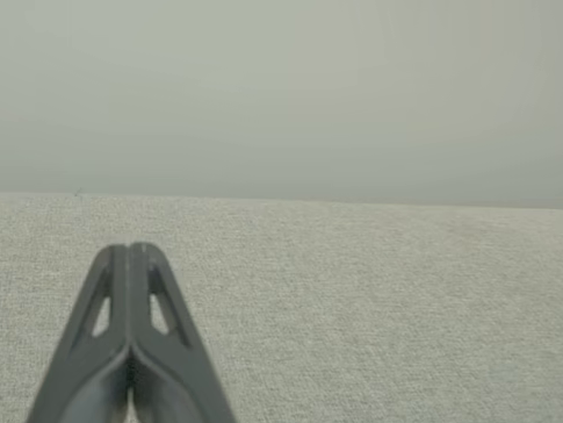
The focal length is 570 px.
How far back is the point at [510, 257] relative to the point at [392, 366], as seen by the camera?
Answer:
15.0cm
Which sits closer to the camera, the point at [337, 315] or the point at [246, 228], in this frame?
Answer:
the point at [337, 315]
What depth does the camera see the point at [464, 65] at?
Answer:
72.1cm
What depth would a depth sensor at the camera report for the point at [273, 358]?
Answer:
32.0cm
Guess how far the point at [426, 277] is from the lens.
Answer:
43.4cm
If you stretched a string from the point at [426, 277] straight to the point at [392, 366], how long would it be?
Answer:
10.8cm
